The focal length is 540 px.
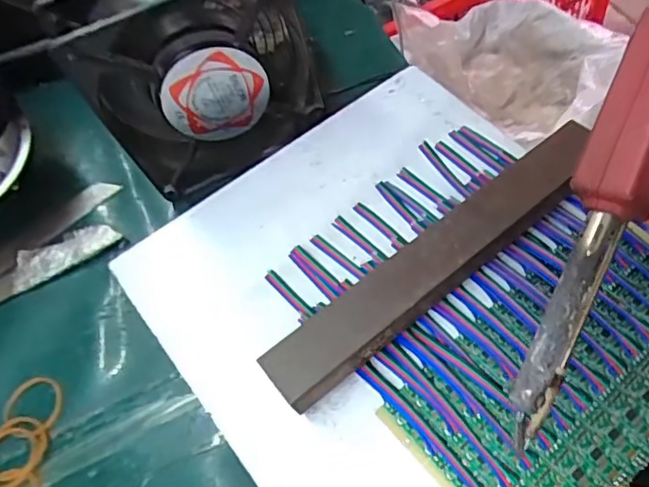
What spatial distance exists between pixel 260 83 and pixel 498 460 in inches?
9.88

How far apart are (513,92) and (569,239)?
639mm

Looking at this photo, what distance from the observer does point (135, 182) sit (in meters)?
0.388

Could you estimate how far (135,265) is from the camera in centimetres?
31.7

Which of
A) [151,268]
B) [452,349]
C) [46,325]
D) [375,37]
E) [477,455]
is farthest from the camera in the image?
[375,37]

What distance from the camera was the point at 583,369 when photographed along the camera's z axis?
0.752 ft

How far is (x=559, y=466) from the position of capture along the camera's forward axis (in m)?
0.210

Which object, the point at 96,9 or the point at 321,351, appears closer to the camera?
the point at 321,351

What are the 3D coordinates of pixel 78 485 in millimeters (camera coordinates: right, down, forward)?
(-120, 124, 295)

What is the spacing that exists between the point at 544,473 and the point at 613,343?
0.070 m

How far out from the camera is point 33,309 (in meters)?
0.359

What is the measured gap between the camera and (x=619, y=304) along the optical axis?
24.2 centimetres

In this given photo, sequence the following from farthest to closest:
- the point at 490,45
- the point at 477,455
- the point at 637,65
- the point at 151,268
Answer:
the point at 490,45
the point at 151,268
the point at 477,455
the point at 637,65

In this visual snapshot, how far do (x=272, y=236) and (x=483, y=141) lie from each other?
5.28 inches

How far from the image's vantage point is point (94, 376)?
1.079 feet

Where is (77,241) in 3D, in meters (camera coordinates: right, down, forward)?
(-0.146, 0.000, 0.372)

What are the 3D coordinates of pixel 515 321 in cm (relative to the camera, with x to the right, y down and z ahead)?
(9.5, 3.8, 25.1)

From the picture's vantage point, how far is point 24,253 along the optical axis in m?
0.371

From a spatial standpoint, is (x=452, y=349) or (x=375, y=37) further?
(x=375, y=37)

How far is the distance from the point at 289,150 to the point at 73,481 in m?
0.211

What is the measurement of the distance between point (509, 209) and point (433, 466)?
0.423 ft

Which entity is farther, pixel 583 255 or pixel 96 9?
pixel 96 9

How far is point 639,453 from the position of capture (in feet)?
0.669
